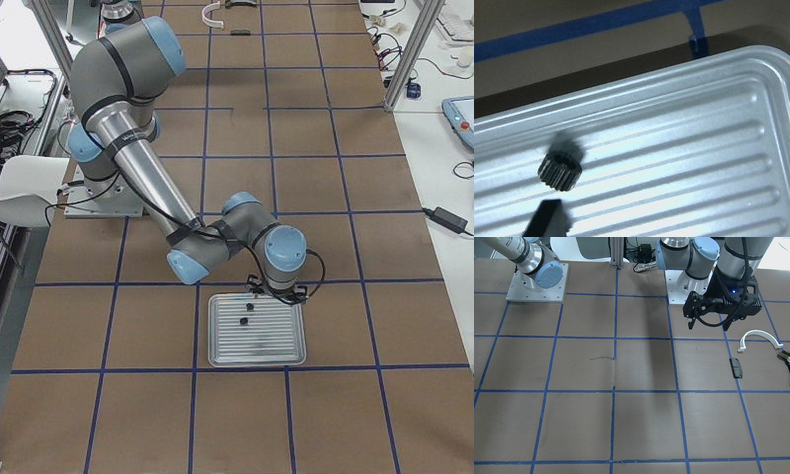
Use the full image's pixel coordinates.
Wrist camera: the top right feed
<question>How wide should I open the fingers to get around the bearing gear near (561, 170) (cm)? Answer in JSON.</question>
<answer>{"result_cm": 2.2}</answer>
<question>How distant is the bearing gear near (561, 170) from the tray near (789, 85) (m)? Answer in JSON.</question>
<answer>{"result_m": 0.134}</answer>
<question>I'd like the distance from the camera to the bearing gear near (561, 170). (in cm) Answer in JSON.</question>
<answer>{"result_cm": 21.0}</answer>
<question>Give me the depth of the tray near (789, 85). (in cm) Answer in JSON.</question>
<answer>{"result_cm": 21.3}</answer>
